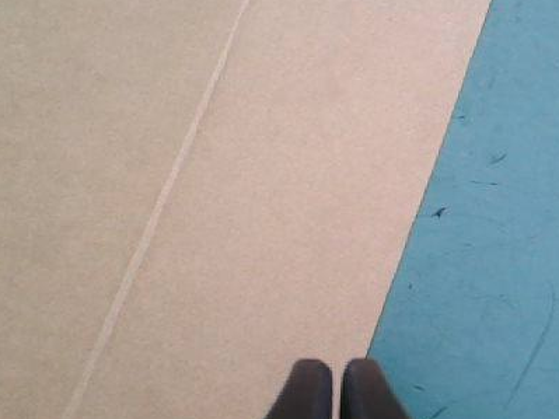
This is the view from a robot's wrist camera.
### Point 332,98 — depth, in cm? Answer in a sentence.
Point 332,98 has a depth from the camera of 29.9 cm.

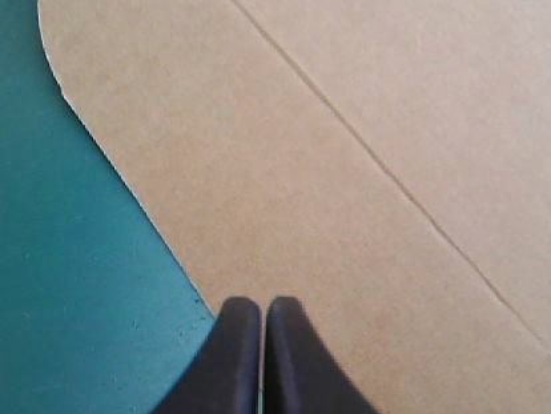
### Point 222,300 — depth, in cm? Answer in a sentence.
Point 222,300 has a depth from the camera of 29.6 cm.

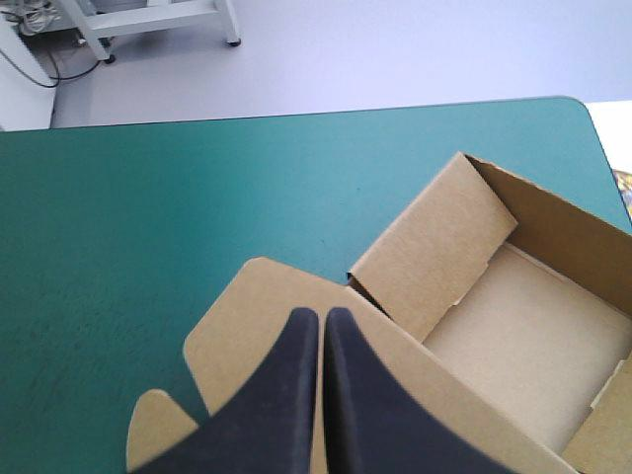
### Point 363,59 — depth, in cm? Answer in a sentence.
Point 363,59 has a depth from the camera of 187.1 cm.

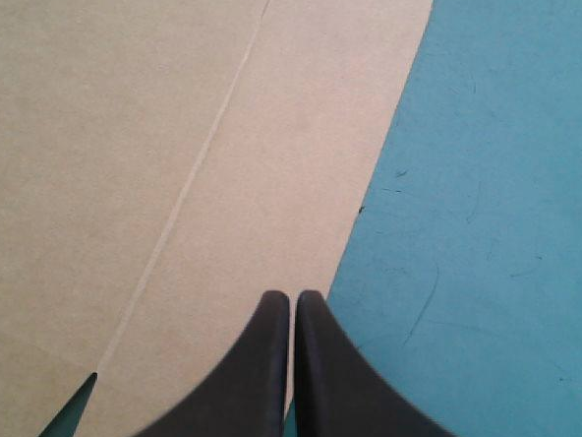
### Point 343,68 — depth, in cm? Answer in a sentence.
Point 343,68 has a depth from the camera of 30.9 cm.

